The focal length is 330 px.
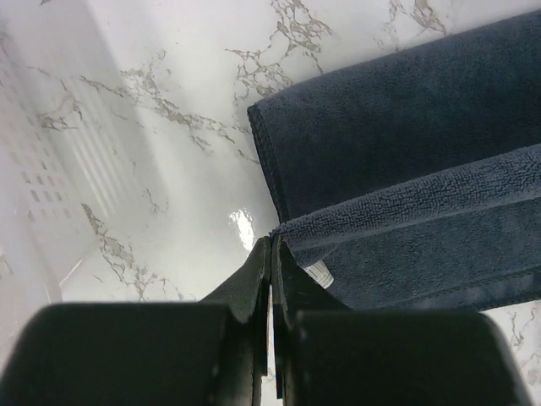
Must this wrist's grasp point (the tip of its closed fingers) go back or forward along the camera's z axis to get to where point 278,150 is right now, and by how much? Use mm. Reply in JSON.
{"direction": "forward", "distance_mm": 58}

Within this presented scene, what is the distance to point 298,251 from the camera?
16.4 cm

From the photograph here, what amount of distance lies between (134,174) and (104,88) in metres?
0.061

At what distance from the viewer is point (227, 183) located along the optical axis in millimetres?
225

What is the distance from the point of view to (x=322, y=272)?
211 millimetres

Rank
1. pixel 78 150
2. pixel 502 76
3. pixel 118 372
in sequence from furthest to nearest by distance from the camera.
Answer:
pixel 78 150
pixel 502 76
pixel 118 372

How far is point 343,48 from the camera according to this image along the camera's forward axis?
0.697 ft

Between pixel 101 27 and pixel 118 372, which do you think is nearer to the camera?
pixel 118 372

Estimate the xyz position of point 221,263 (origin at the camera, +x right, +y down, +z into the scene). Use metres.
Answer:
(-0.038, 0.041, 0.231)

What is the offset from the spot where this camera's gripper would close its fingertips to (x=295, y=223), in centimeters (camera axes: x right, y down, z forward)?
(1.1, -0.9, 0.8)

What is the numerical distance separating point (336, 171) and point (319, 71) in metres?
0.066

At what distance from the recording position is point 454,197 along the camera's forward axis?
140mm

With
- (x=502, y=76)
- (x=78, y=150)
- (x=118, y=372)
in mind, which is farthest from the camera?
(x=78, y=150)

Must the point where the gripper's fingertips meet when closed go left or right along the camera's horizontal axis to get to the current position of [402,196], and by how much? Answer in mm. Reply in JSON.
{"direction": "right", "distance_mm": 58}

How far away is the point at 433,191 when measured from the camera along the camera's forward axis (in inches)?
5.59

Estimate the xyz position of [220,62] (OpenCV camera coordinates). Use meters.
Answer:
(-0.036, -0.093, 0.216)

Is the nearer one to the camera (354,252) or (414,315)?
(414,315)

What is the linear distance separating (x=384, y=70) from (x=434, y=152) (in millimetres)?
60

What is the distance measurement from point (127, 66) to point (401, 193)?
19.2 centimetres

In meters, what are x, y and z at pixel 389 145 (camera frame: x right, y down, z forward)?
(0.071, -0.037, 0.207)

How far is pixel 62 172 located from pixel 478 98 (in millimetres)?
276

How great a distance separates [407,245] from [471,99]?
99 millimetres

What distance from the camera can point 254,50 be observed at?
0.704 ft

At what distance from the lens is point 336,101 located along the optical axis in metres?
0.204

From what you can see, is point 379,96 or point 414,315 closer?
point 414,315

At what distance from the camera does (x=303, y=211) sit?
212 millimetres

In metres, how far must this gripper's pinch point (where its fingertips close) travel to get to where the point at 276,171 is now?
0.072
